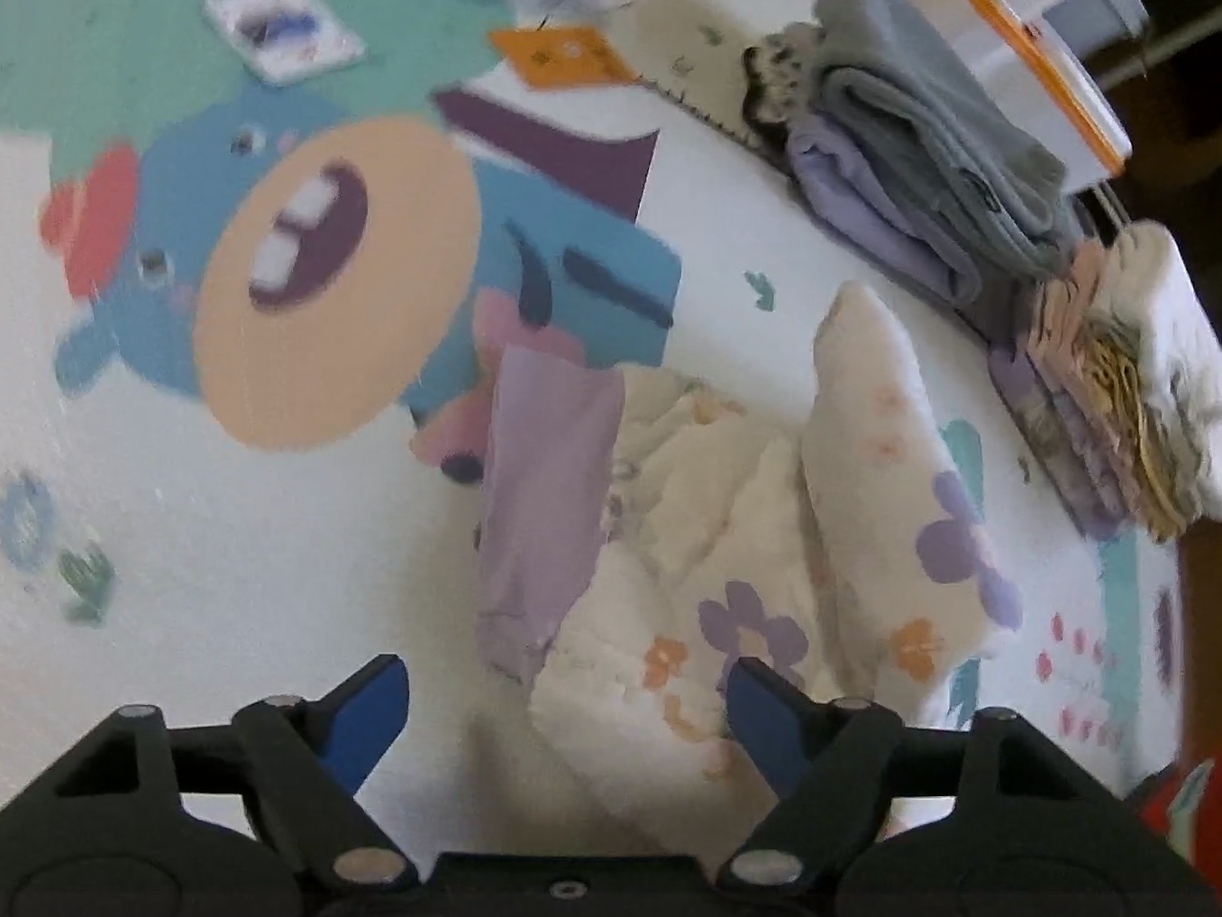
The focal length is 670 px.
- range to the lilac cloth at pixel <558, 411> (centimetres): 25.1
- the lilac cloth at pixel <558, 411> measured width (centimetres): 4.2
